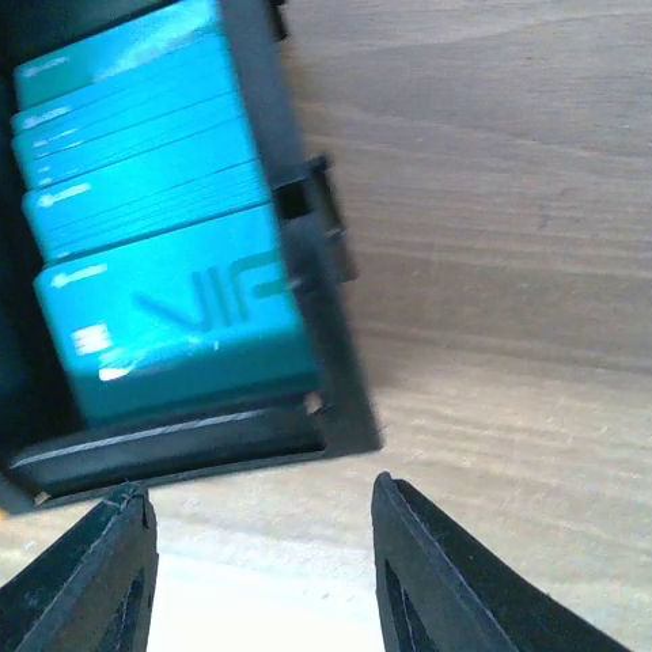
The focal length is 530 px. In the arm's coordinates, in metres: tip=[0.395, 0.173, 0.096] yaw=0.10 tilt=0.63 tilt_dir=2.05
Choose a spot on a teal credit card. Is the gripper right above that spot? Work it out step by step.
Teal credit card: at (113, 53)
Going straight down, the gripper lands at: (329, 456)
Error right in the picture ≈ -0.072 m
Error up in the picture ≈ 0.143 m
Picture right, in the arm's axes = (cos(yaw), sin(yaw)) = (cos(0.10), sin(0.10)) = (0.995, 0.100)
Picture up, in the arm's axes = (-sin(yaw), cos(yaw)) = (-0.100, 0.995)
Move = error right × picture right + error up × picture up = -0.072 × (0.995, 0.100) + 0.143 × (-0.100, 0.995) = (-0.086, 0.135) m
New position = tip + move = (0.395, 0.173) + (-0.086, 0.135) = (0.309, 0.308) m
Length of the move = √((-0.086)² + 0.135²) = 0.160 m
Lined up (within 0.02 m)? 0.160 ≥ 0.02, so no
